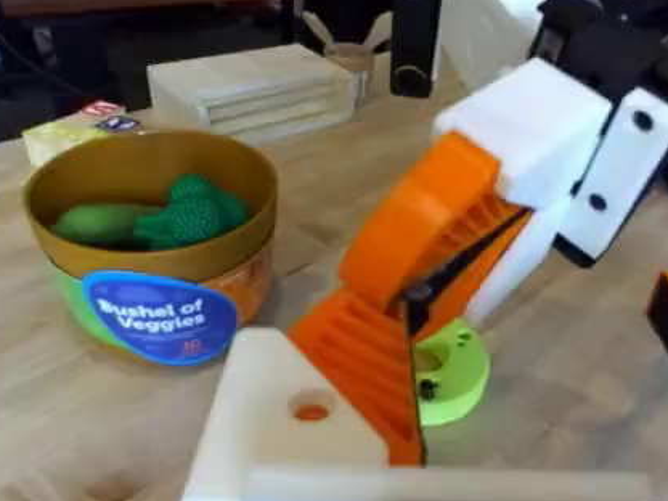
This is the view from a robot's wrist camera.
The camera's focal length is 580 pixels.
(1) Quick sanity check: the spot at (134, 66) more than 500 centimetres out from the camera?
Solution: nope
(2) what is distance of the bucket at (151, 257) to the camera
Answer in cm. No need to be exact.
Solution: about 30 centimetres
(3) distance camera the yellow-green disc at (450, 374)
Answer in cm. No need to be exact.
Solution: about 35 centimetres
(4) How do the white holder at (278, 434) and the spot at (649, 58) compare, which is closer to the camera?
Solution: the white holder at (278, 434)
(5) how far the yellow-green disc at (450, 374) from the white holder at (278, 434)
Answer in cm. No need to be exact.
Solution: about 26 centimetres
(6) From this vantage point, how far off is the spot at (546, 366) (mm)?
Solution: about 379 millimetres
